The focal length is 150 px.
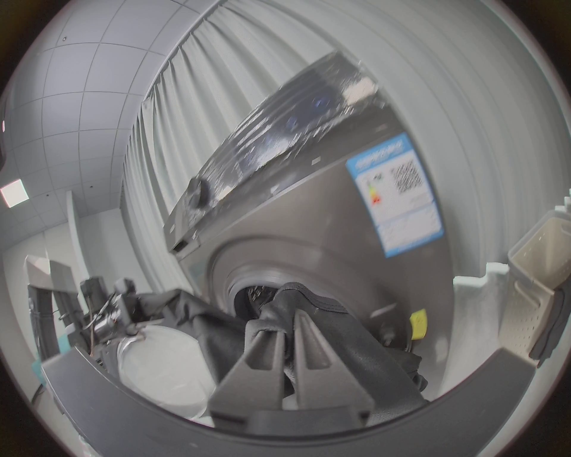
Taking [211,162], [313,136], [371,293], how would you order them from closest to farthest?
[313,136] → [371,293] → [211,162]

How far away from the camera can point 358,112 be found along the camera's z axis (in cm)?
11.8

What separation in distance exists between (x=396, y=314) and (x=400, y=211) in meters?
0.14

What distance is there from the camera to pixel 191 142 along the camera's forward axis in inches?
36.11

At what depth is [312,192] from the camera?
168 mm

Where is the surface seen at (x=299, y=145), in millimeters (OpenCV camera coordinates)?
(15, -87, 153)

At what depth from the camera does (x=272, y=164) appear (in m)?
0.17

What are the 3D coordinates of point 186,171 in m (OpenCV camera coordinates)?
(-0.734, -0.411, 0.976)

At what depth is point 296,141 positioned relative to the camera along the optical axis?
0.493 ft

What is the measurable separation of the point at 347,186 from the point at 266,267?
6.88 inches

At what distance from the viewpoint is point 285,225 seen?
19.7 centimetres

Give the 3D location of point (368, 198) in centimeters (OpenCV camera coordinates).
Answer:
(8.4, -2.9, 14.4)

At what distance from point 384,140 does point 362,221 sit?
8.5cm

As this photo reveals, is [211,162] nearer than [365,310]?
No

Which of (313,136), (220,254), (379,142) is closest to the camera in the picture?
(379,142)

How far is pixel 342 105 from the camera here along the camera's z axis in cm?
12.0

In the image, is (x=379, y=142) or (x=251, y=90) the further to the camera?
(x=251, y=90)

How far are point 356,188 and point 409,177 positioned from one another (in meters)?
0.05

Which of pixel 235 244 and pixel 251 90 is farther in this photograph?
pixel 251 90

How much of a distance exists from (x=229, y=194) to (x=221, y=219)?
0.05m

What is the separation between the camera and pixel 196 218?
27.2 centimetres

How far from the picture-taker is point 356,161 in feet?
0.45

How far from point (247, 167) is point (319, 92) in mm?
122
